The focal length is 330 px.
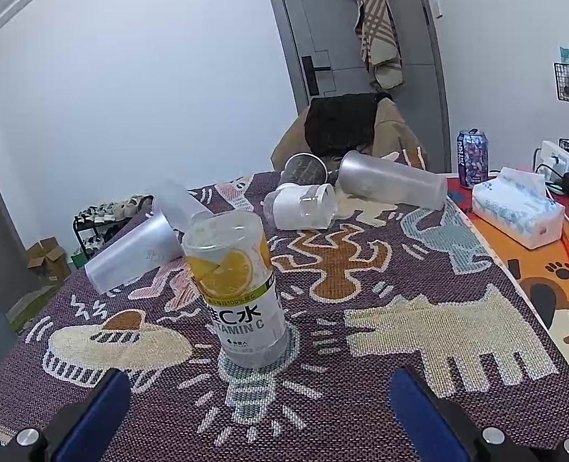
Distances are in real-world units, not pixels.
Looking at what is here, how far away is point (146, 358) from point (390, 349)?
253 millimetres

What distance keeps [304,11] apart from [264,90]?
21.78 inches

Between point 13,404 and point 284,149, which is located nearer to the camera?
point 13,404

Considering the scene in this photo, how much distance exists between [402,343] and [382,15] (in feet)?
5.838

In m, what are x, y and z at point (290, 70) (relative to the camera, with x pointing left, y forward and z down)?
(-0.050, 1.751, -0.933)

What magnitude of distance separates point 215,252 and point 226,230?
26 mm

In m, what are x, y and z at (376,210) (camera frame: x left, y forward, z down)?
(-0.159, 0.555, -0.038)

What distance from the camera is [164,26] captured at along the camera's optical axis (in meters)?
1.648

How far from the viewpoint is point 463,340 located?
0.849 ft

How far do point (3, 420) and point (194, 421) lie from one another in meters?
0.259

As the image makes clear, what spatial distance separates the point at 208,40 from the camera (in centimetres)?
169.6

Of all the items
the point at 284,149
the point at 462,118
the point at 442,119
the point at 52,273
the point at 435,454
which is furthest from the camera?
the point at 52,273

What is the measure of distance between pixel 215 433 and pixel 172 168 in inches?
80.06

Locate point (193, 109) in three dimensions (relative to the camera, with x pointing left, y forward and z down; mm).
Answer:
(544, 1882, -763)

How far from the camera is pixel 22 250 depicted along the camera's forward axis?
7.462ft

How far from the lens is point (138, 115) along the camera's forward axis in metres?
1.898

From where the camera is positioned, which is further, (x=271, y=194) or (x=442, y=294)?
(x=271, y=194)

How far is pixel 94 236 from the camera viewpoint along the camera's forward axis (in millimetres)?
2097

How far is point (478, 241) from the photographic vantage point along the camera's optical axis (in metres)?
0.398

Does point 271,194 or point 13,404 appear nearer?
point 13,404

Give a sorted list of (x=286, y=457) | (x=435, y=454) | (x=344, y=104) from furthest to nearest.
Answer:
1. (x=344, y=104)
2. (x=286, y=457)
3. (x=435, y=454)

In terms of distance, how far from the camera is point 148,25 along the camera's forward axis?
164.1cm

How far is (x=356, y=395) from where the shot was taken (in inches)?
9.32
